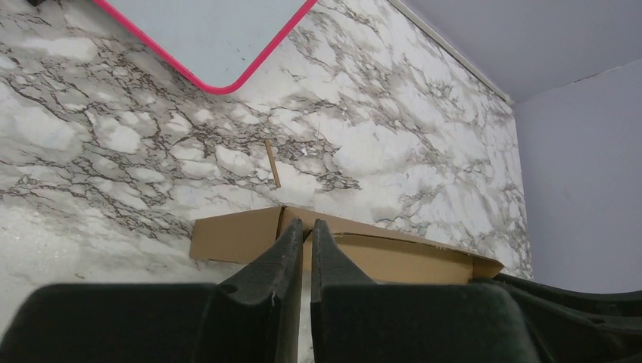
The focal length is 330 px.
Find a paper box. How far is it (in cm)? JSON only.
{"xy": [400, 257], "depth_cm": 22.1}
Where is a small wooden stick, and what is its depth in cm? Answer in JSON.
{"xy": [268, 144], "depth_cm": 32.7}
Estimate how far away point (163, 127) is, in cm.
26.5
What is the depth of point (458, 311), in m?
0.03
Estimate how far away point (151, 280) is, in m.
0.24
